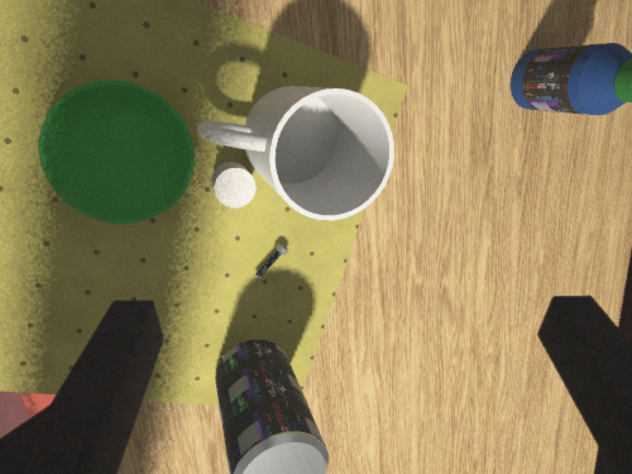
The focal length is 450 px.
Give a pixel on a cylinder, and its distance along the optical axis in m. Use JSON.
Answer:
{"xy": [233, 185], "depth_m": 0.322}

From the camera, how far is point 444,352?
0.470 m

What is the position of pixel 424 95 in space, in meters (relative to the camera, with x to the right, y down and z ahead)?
(0.090, -0.118, 0.371)

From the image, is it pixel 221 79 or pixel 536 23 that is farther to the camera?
pixel 536 23

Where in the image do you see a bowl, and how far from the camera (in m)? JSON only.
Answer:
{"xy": [116, 152], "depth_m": 0.311}

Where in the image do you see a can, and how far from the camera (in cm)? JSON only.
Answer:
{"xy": [268, 430], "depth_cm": 29.3}

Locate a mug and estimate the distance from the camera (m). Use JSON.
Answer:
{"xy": [315, 148], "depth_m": 0.353}

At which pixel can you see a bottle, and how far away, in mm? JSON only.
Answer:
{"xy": [585, 79], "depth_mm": 322}

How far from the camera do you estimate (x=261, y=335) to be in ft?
1.304

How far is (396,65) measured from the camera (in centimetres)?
35.5

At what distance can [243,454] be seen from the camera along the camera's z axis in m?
0.287

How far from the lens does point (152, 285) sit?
0.354m

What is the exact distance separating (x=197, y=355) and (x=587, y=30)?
44.8 centimetres

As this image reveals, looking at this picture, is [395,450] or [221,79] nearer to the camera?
[221,79]

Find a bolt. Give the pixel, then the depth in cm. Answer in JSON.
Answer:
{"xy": [272, 259], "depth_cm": 36.9}

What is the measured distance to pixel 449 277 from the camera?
17.34 inches

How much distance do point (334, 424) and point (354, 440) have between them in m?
0.035

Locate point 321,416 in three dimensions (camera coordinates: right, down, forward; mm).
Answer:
(6, 178, 448)

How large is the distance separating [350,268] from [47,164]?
0.246 metres

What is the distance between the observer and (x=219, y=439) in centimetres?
42.0

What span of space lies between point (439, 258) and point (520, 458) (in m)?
0.320

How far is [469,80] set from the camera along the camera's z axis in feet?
1.243
